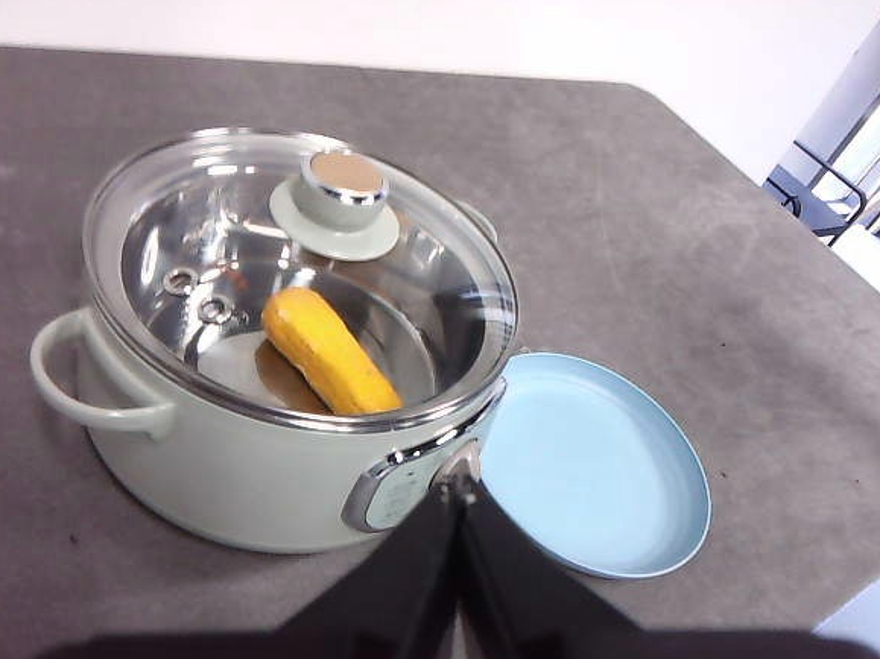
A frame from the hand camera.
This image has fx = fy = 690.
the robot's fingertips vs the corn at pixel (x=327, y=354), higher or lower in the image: lower
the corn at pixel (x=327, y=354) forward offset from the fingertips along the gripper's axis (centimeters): 26.4
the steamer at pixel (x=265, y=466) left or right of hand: left
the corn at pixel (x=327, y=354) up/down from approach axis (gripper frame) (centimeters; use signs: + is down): 6.7
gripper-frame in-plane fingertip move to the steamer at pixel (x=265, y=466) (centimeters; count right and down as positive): (-9.0, 9.0)
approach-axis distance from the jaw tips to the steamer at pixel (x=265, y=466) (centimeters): 17.2
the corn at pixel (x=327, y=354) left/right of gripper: left
